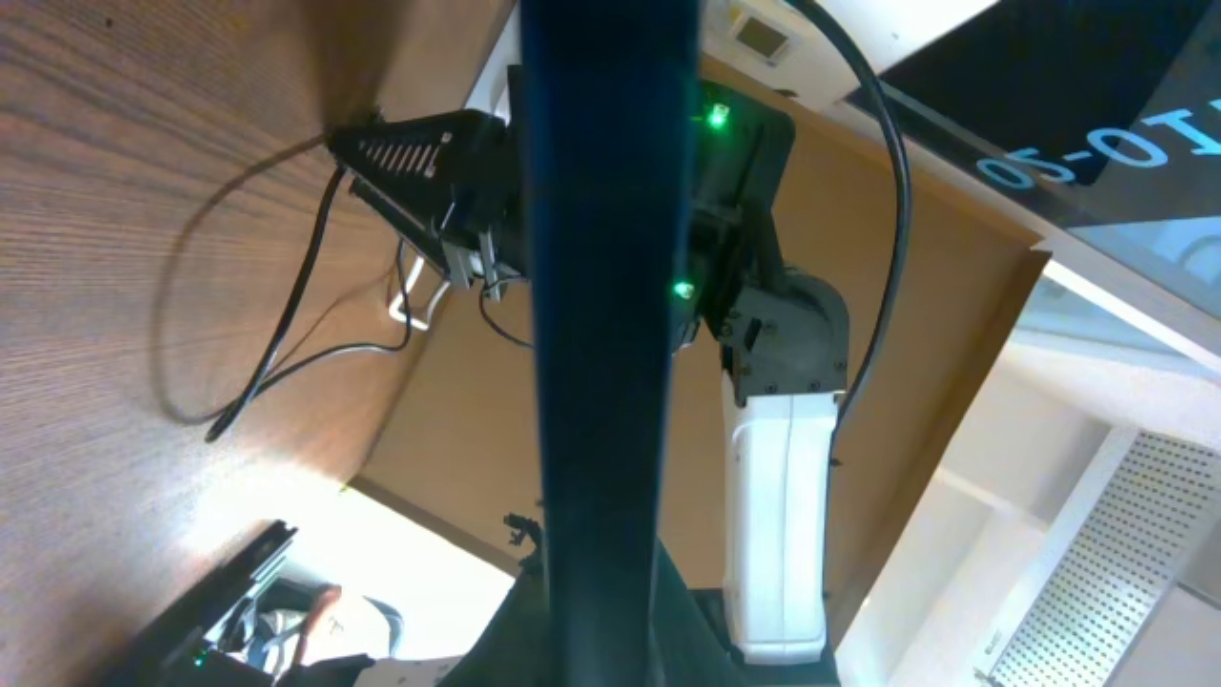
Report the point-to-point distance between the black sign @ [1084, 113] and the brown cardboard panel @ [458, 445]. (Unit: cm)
93.4 cm
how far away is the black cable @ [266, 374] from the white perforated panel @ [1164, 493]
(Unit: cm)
251.6 cm
